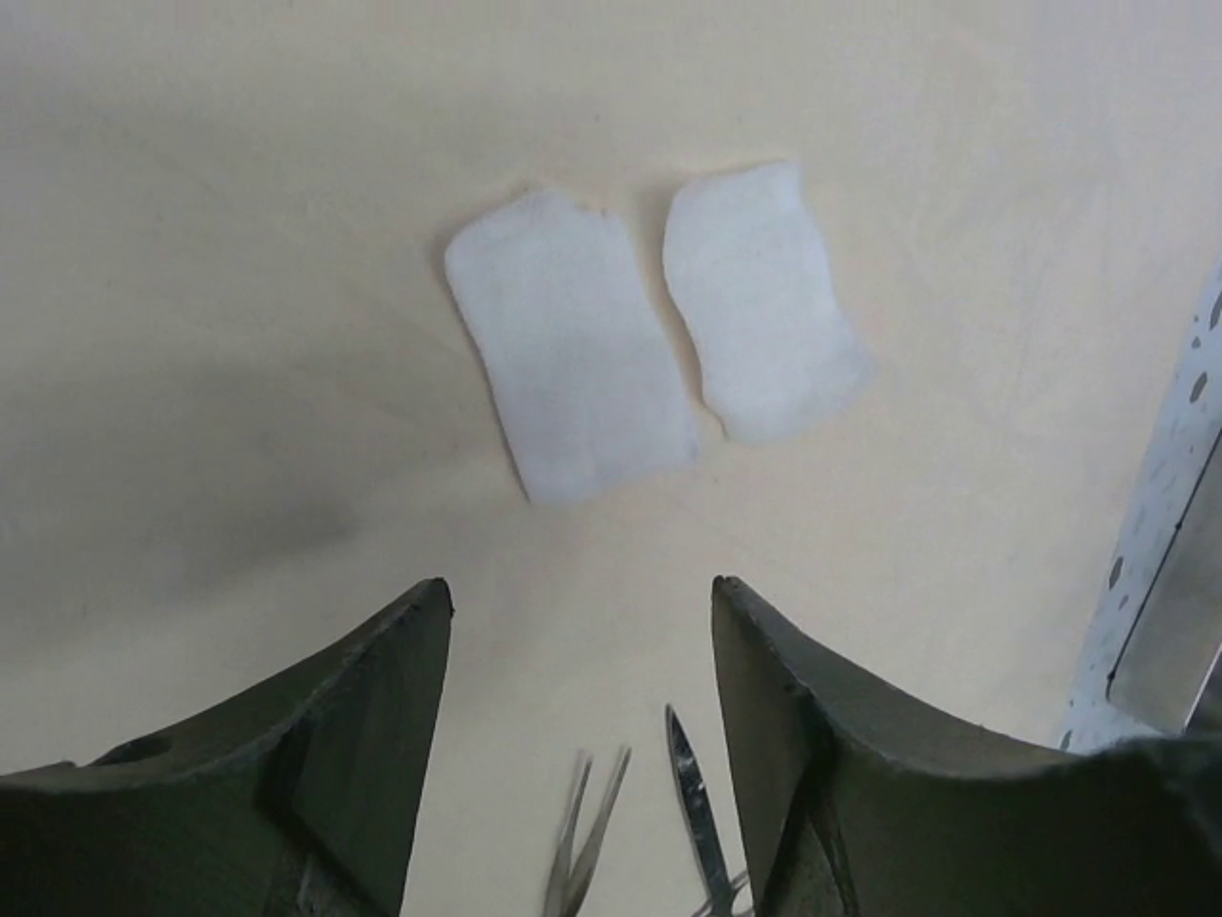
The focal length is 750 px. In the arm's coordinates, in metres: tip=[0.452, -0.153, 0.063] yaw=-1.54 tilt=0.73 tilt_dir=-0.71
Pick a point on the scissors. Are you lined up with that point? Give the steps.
Scissors: pixel (694, 797)
Where the gripper would land, going straight down: (494, 514)
Error right in the image ≈ 0.070 m
Error up in the image ≈ -0.124 m
Image right, in the arm's axes = (cos(yaw), sin(yaw)) = (cos(-1.54), sin(-1.54)) = (0.031, -1.000)
Image up, in the arm's axes = (-sin(yaw), cos(yaw)) = (1.000, 0.031)
Move = error right × image right + error up × image up = 0.070 × (0.031, -1.000) + (-0.124) × (1.000, 0.031) = (-0.122, -0.074) m
Goal = tip + move = (0.452, -0.153) + (-0.122, -0.074) = (0.330, -0.227) m
Length of the move = √((-0.122)² + (-0.074)²) = 0.143 m
Lined up (within 0.02 m)? 0.143 ≥ 0.02, so no
